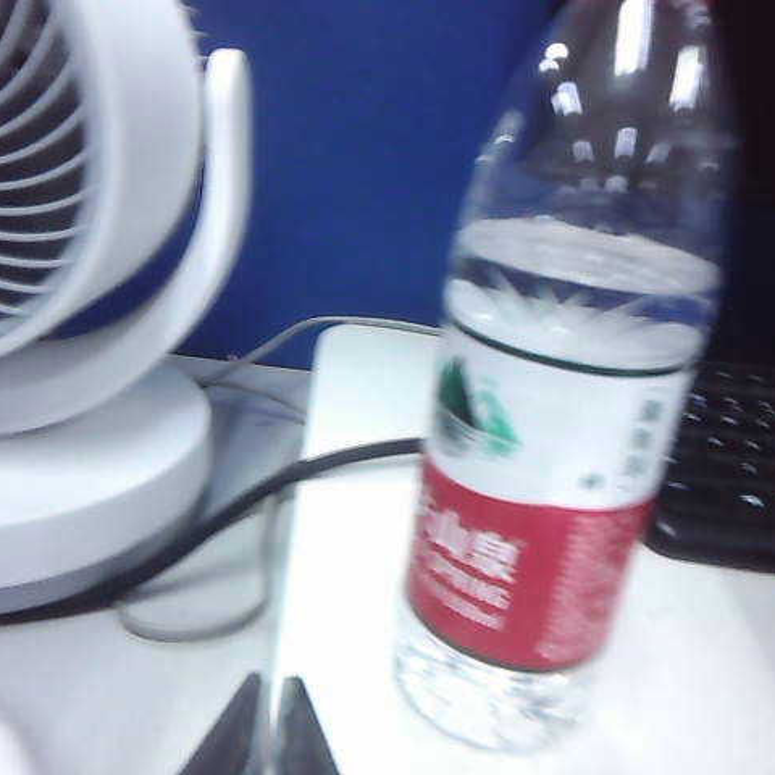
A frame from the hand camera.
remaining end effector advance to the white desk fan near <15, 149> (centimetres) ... 20
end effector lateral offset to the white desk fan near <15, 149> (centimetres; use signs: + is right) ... -11
